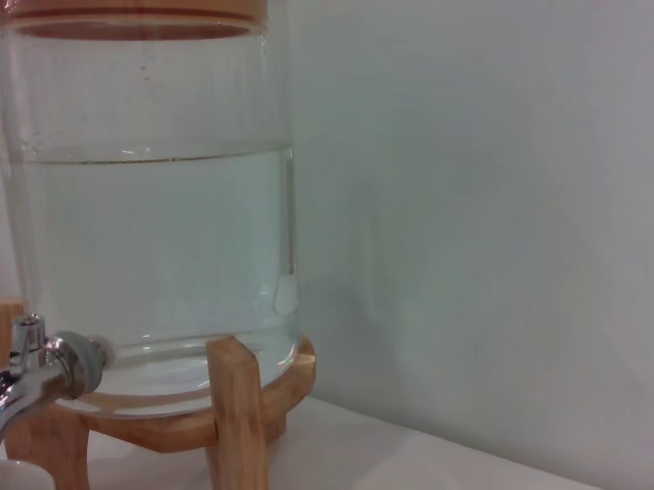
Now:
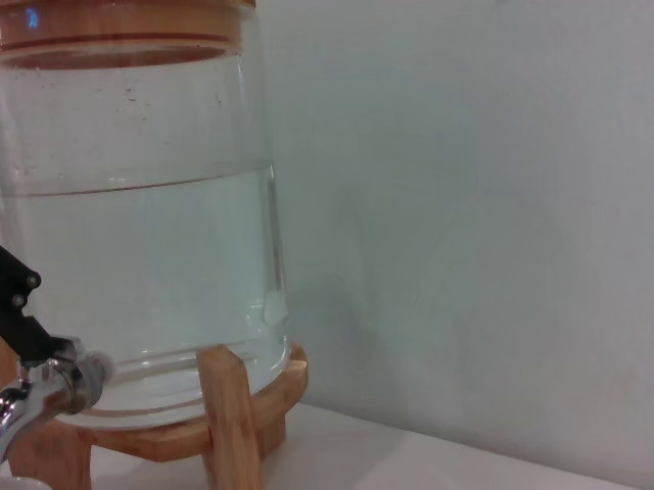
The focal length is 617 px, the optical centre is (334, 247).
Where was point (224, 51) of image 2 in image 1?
[248, 30]
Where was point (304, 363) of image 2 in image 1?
[312, 358]
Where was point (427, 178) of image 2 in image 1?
[446, 172]
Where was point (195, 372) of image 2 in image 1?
[201, 361]
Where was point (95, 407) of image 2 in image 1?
[95, 392]
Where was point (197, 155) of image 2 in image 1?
[215, 137]
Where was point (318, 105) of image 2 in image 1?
[336, 91]
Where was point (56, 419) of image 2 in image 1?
[56, 402]
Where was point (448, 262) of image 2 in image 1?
[462, 260]
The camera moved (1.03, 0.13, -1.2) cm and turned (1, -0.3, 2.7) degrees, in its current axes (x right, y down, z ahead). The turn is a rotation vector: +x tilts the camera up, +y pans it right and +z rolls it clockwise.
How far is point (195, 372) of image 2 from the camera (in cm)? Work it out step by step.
Match in image 1: (201, 361)
Lens distortion: small
Without the rotation = (201, 361) rotated by (-1, 0.3, -2.7) degrees = (210, 378)
Shift in x = 210 - 195 = 15 px
Pixels from centre = 210 - 334 = -124 px
Depth = (focal length · move right - pixels from centre · move ahead) / shift = (617 · 1.03 - (-124) · (-1.2)) / 15 = (635.51 - 148.8) / 15 = 486.71 / 15 = 32.4 cm
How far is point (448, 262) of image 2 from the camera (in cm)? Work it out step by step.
Match in image 1: (462, 260)
Lens distortion: small
Without the rotation = (462, 260) rotated by (-1, 0.3, -2.7) degrees = (466, 265)
Shift in x = 466 - 448 = 18 px
Pixels from centre = 466 - 334 = 132 px
Depth = (focal length · move right - pixels from centre · move ahead) / shift = (617 · 1.03 - 132 · (-1.2)) / 18 = (635.51 - (-158.4)) / 18 = 793.91 / 18 = 44.1 cm
